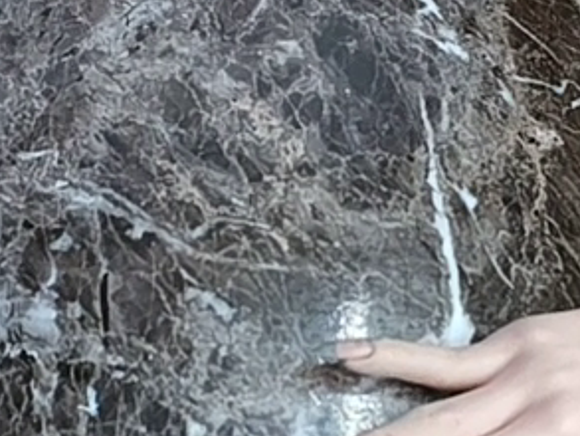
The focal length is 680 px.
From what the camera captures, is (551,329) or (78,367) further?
(551,329)

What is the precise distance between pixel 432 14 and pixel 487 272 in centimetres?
12.6

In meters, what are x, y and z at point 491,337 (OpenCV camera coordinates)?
(0.064, 0.038, 0.207)

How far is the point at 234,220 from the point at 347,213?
1.56 inches

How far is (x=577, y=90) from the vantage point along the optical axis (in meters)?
0.310

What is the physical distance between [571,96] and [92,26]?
21.8 cm

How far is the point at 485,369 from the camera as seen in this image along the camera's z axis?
0.199 metres

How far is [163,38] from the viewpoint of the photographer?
0.236 metres

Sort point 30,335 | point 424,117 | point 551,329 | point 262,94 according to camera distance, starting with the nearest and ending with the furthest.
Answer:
point 30,335 → point 551,329 → point 262,94 → point 424,117

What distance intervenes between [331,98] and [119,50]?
3.10 inches

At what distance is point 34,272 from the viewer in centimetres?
18.3

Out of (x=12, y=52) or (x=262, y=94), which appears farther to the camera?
(x=262, y=94)

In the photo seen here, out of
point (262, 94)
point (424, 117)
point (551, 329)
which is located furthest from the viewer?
point (424, 117)

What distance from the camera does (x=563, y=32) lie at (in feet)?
1.080

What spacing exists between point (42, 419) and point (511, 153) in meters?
0.204

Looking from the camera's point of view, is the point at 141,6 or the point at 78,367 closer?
the point at 78,367

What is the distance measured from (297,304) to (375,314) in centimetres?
2.6

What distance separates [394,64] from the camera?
0.885 feet

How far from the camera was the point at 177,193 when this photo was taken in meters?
0.210

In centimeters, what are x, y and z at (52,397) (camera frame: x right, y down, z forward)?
(-6.4, 4.6, 16.9)

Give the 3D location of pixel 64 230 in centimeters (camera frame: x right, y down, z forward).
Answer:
(-6.6, 0.3, 19.2)

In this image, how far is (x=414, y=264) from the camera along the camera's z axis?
228 mm

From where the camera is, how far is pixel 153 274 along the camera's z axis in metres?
0.195
